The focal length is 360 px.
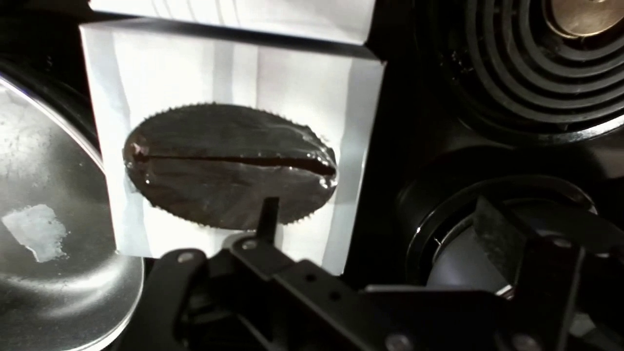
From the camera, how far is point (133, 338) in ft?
0.257

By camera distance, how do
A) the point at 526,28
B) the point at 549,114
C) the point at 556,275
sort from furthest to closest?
1. the point at 549,114
2. the point at 526,28
3. the point at 556,275

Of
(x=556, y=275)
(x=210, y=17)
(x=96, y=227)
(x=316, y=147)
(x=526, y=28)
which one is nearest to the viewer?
(x=556, y=275)

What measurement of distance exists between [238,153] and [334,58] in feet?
0.199

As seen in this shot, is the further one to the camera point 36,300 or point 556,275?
point 36,300

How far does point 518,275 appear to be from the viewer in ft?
0.307

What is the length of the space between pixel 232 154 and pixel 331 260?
7.2cm

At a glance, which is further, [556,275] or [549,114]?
[549,114]

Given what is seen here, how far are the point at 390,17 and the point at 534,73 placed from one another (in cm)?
11.4

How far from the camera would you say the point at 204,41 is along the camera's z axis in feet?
0.463

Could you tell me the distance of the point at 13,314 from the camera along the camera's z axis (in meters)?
0.313

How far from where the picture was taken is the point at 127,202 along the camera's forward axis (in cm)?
17.2

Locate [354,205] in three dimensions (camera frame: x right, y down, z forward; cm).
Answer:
(1.9, 1.4, 17.0)

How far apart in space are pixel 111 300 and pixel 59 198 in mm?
96

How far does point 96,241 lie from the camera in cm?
31.3

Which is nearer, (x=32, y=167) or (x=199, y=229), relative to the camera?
(x=199, y=229)

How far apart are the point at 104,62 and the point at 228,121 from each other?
0.175ft

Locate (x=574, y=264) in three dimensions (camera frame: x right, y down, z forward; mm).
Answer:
(74, 25, 102)

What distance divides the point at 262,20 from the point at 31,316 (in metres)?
0.340

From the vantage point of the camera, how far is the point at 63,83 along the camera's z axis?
27.7cm

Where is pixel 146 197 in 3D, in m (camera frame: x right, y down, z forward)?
(-0.080, 0.010, 0.171)

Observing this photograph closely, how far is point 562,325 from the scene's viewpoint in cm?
7.3

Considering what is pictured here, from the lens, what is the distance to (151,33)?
5.53 inches
